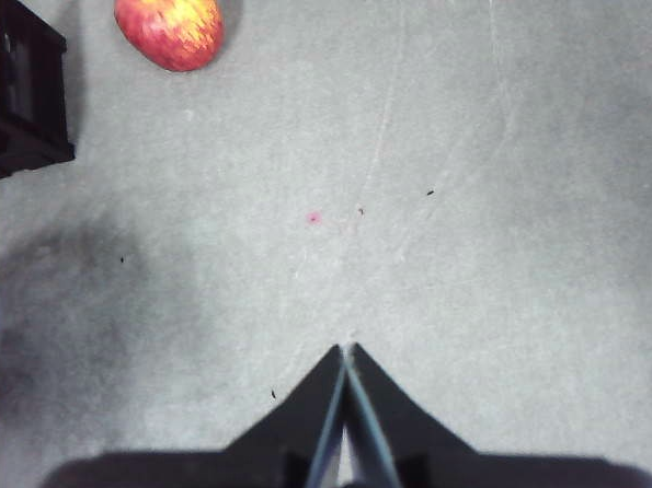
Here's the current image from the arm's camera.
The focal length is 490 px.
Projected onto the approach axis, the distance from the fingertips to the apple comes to 27.5 cm.
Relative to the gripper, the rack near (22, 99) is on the left.
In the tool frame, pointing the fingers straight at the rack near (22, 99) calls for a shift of 24.6 cm to the left and 5.2 cm up.
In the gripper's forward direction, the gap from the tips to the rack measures 27.9 cm.
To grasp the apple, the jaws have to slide left.
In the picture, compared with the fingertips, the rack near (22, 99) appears higher.
